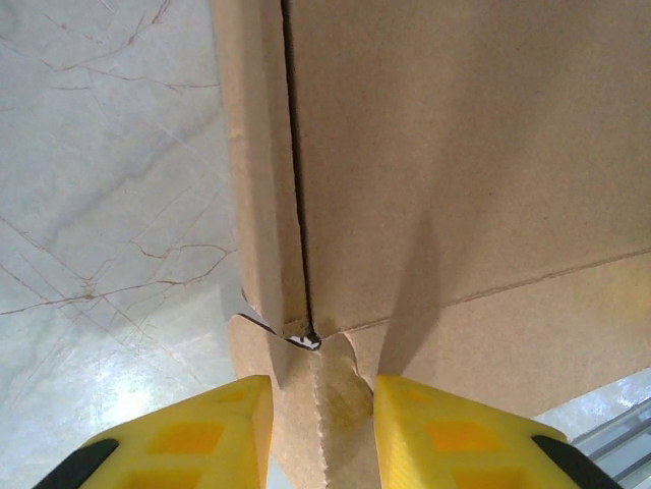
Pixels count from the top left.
which is deeper the spot at pixel (x=365, y=344) or the spot at pixel (x=606, y=169)
Answer in a sentence.
Answer:
Between the spot at pixel (x=365, y=344) and the spot at pixel (x=606, y=169), the one lying at greater depth is the spot at pixel (x=606, y=169).
I want to know how far the spot at pixel (x=123, y=123) is from the camera. Answer in a sentence.
Answer:
The camera sees the spot at pixel (x=123, y=123) at a depth of 4.2 inches.
farther from camera: the spot at pixel (x=262, y=418) or the spot at pixel (x=477, y=337)? Answer in a sentence.
Answer:
Of the pair the spot at pixel (x=262, y=418) and the spot at pixel (x=477, y=337), the one farther out is the spot at pixel (x=477, y=337).
How far is the spot at pixel (x=365, y=344) located from the spot at pixel (x=150, y=163)? Answer in a sentence.
Answer:
The distance from the spot at pixel (x=365, y=344) to the spot at pixel (x=150, y=163) is 3.0 inches.
the depth at the spot at pixel (x=150, y=163)? Answer in a sentence.
Answer:
Looking through the camera, the spot at pixel (x=150, y=163) is about 4.4 inches away.
From the camera, how far is the spot at pixel (x=289, y=294)? Answer in a sentence.
Answer:
The spot at pixel (x=289, y=294) is at a depth of 3.3 inches.
Could you work out the distance between the spot at pixel (x=477, y=337) and the spot at pixel (x=262, y=418)? Answer in a sentence.
Answer:
The vector from the spot at pixel (x=477, y=337) to the spot at pixel (x=262, y=418) has a length of 2.3 inches.
